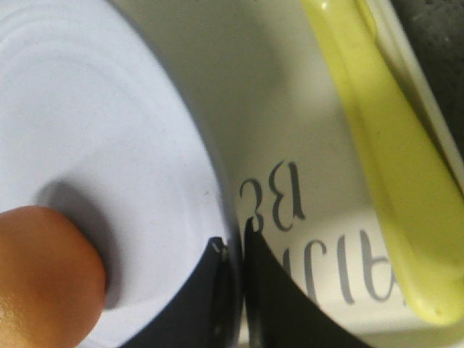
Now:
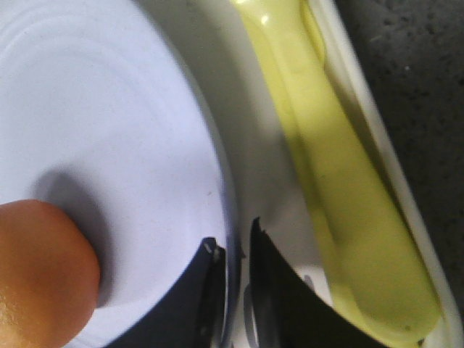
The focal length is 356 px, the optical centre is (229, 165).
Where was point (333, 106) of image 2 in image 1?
[384, 73]
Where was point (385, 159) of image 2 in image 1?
[430, 115]
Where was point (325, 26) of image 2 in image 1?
[375, 8]
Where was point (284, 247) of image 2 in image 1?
[339, 202]
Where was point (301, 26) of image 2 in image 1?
[355, 9]
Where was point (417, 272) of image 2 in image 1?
[461, 207]
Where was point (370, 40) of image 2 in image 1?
[413, 18]
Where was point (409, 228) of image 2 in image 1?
[453, 171]
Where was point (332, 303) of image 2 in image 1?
[384, 244]
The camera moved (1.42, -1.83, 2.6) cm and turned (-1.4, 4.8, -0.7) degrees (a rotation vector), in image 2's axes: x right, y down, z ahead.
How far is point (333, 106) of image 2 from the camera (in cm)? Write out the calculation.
Match in image 1: (384, 73)
Lens distortion: small
Without the rotation = (384, 73) rotated by (1.4, -4.8, 0.7) degrees = (352, 68)
Disparity in y = 68 - 106 = -38 px
Pixels from centre = 68 - 165 = -97 px
Depth = (focal length · move down - pixels from centre · move ahead) / disparity = (356 · (-1.83) - (-97) · 2.6) / (-38) = (-651.48 - (-252.2)) / (-38) = -399.28 / (-38) = 10.5 cm
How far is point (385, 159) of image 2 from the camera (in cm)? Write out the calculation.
Match in image 1: (430, 115)
Lens distortion: small
Without the rotation = (430, 115) rotated by (1.4, -4.8, 0.7) degrees = (394, 111)
Disparity in y = 111 - 159 = -48 px
Pixels from centre = 111 - 165 = -54 px
Depth = (focal length · move down - pixels from centre · move ahead) / disparity = (356 · (-1.83) - (-54) · 2.6) / (-48) = (-651.48 - (-140.4)) / (-48) = -511.08 / (-48) = 10.6 cm
